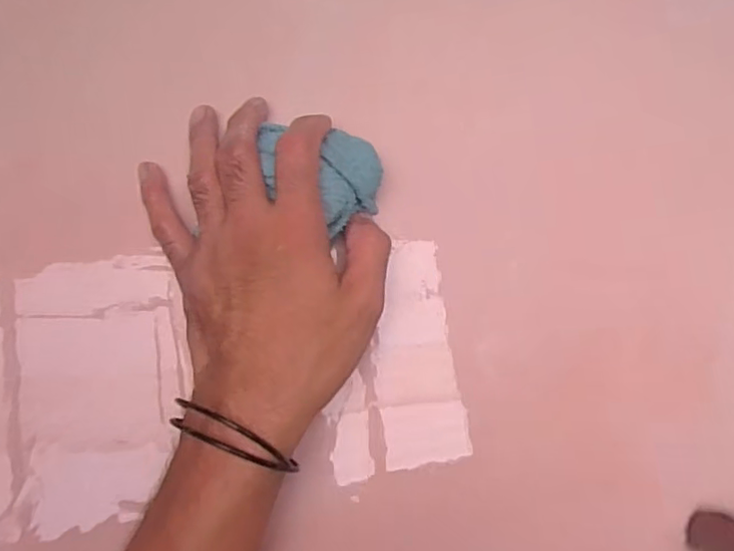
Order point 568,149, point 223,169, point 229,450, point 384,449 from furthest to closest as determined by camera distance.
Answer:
point 568,149 → point 384,449 → point 223,169 → point 229,450

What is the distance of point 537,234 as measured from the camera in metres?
0.381

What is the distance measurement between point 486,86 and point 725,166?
0.561 ft

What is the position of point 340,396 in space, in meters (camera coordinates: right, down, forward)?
(-0.015, 0.064, 0.344)

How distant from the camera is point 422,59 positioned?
40.7 centimetres

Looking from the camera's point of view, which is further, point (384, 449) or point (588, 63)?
point (588, 63)

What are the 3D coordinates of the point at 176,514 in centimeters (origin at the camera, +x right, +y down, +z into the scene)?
(-8.2, 10.0, 27.3)

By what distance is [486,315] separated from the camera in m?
0.374

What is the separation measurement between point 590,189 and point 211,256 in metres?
0.244

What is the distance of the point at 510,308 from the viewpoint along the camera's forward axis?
37.6cm

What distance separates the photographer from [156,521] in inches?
11.09

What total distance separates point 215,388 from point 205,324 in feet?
0.118

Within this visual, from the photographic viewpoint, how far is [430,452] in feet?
1.189

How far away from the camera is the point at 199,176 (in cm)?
33.3

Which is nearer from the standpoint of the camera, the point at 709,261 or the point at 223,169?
the point at 223,169

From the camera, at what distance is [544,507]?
1.196 ft

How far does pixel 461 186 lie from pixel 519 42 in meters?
0.127

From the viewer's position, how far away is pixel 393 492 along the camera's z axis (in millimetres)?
356

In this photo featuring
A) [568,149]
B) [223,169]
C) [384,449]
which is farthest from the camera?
[568,149]

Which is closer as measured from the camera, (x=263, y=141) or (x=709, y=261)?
(x=263, y=141)

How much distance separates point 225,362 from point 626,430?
0.236 m

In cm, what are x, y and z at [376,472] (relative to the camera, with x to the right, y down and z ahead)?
(0.4, 10.5, 35.2)

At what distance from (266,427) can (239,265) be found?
0.255 ft
